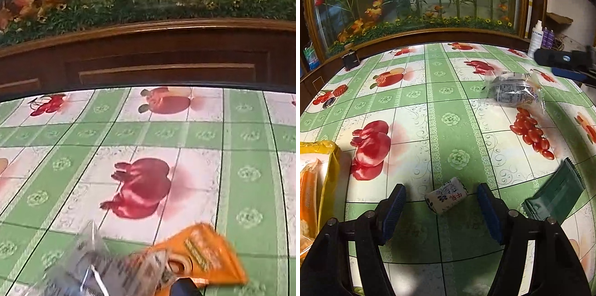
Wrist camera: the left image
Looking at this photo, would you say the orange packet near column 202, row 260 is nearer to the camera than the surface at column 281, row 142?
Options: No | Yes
Yes
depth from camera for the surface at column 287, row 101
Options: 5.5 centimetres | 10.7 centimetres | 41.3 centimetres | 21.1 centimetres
41.3 centimetres
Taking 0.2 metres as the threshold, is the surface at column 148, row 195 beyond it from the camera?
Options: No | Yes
Yes
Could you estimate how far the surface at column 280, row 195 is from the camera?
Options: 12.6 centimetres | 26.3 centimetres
26.3 centimetres
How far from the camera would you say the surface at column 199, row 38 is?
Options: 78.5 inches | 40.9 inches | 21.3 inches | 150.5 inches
40.9 inches
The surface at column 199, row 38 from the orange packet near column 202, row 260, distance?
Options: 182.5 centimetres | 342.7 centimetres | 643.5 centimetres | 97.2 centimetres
97.2 centimetres
